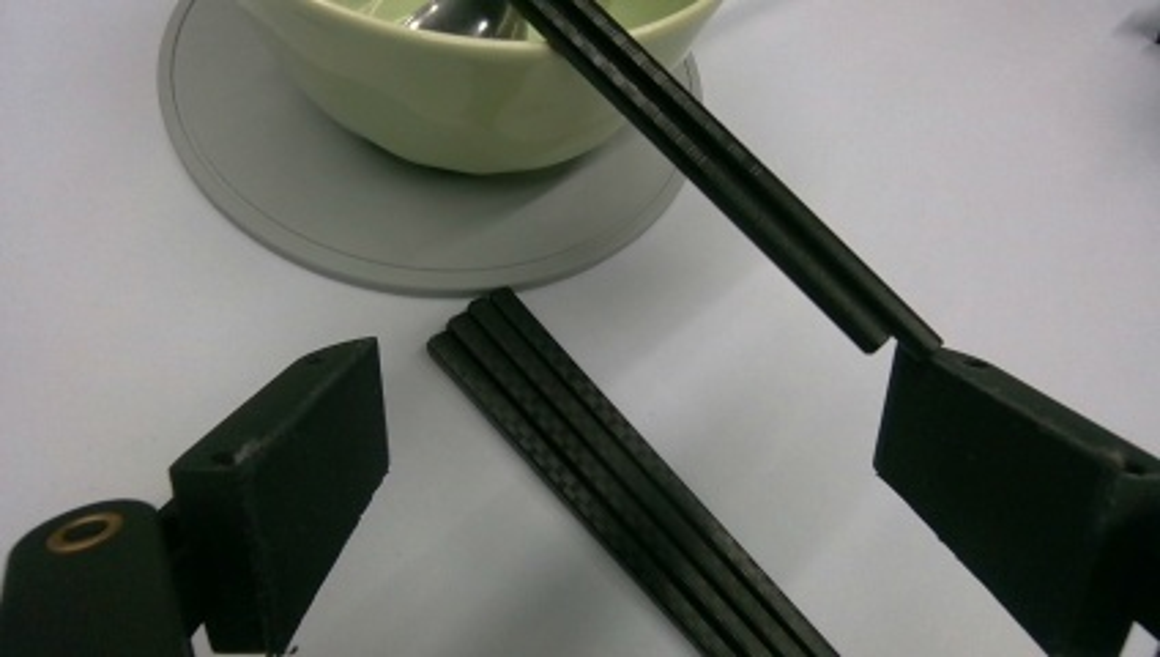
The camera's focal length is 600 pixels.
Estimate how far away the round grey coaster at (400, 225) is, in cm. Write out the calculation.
Actual size: about 13.0 cm
Edges: (162, 100), (618, 246)
Size in pixels = sqrt((618 - 162)^2 + (246 - 100)^2) = 479 px
Distance from the camera = focal length * actual size / size in pixels = 600 * 13.0 / 479 = 16.3 cm
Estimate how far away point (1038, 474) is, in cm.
6.8
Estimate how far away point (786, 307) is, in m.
0.170
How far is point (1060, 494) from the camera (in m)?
0.066
